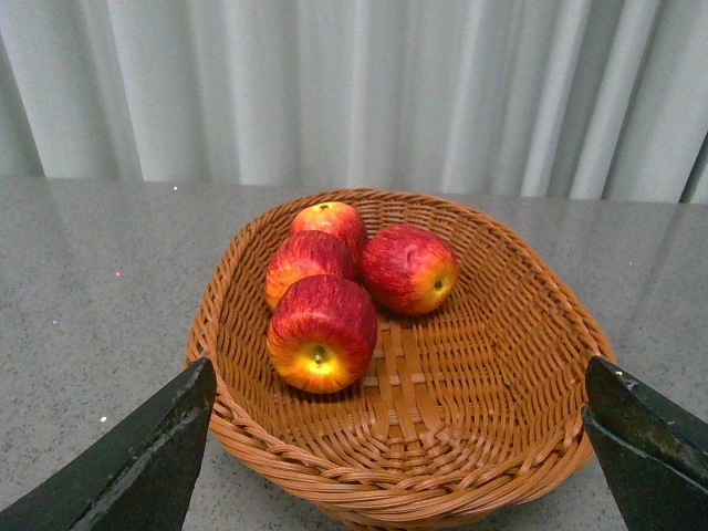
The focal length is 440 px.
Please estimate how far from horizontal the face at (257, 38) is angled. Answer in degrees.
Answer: 90
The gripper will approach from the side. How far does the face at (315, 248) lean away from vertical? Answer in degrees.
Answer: 78
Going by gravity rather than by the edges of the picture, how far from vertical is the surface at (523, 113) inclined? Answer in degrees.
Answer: 0
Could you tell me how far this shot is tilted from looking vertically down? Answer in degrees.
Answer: 61
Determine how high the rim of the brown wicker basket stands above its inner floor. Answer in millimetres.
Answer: 60
